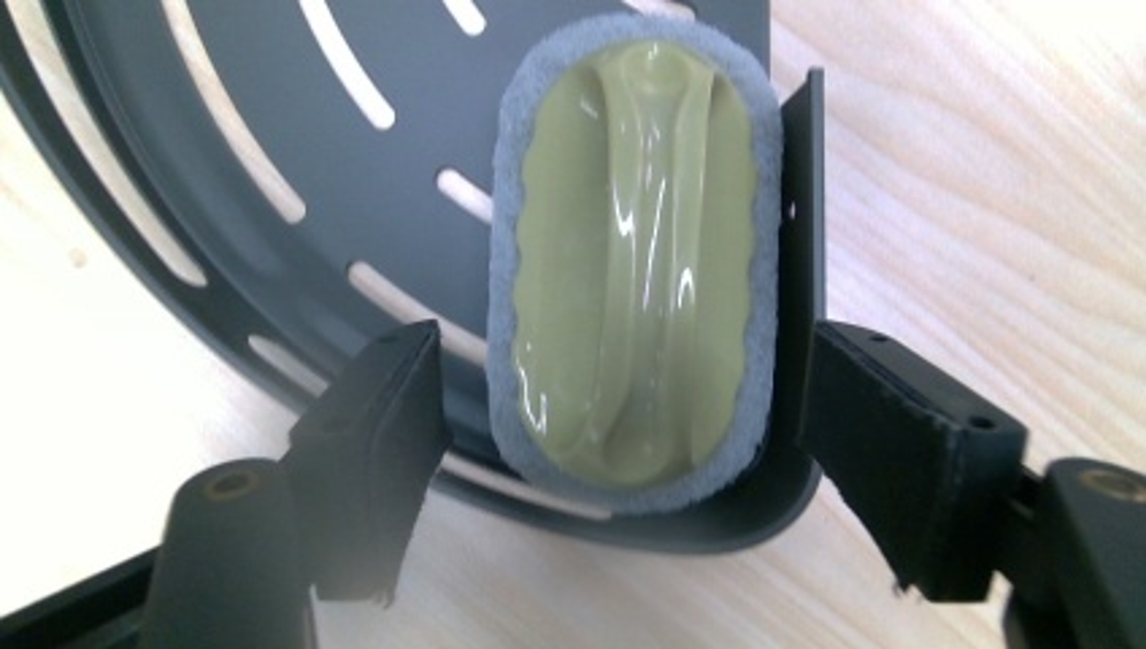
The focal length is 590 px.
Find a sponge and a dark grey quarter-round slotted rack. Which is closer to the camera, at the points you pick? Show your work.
Sponge: pixel (633, 244), depth ~ 14.2 cm
Dark grey quarter-round slotted rack: pixel (277, 293), depth ~ 18.5 cm
Depths: 14.2 < 18.5
Answer: sponge
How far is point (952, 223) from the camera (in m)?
0.19
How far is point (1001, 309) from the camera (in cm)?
19.0
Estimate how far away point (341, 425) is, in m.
0.07
